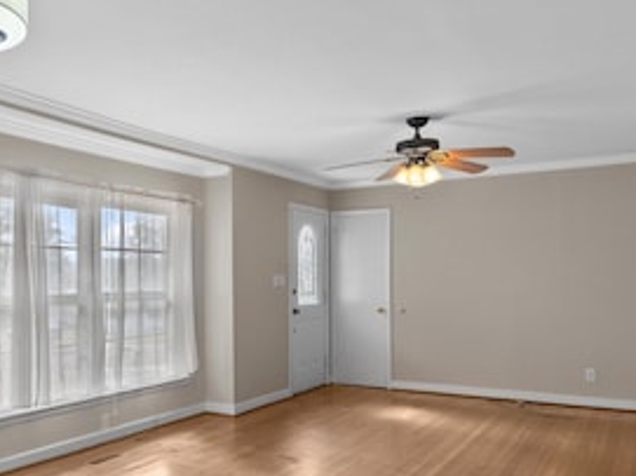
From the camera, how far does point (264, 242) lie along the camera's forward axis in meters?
6.97

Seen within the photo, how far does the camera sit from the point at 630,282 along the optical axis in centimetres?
718

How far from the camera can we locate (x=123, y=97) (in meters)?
4.28

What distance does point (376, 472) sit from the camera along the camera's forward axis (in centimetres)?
470

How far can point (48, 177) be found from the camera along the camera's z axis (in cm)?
460

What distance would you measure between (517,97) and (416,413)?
10.7 feet

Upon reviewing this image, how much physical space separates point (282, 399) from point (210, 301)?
58.7 inches

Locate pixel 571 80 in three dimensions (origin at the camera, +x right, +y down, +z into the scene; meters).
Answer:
(1.46, -0.93, 4.48)

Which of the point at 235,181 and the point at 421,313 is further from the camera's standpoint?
the point at 421,313

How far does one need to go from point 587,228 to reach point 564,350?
1243mm

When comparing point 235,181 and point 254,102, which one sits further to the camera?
point 235,181

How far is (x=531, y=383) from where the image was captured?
7.51 metres

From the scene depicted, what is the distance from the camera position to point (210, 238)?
21.4ft

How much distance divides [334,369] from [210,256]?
2645 millimetres

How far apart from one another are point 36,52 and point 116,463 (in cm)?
290

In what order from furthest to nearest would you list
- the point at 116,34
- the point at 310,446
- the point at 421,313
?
the point at 421,313 → the point at 310,446 → the point at 116,34

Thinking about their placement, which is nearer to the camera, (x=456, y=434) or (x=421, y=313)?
(x=456, y=434)

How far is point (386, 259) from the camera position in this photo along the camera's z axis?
8.14 meters

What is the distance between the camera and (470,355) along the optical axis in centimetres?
774

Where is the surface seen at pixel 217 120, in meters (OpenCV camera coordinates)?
(-0.78, -0.88, 5.04)

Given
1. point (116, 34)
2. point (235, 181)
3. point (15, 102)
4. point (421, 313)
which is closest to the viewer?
point (116, 34)

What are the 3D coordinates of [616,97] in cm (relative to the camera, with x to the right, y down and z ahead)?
(187, -91, 494)

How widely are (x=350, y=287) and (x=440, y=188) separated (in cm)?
152
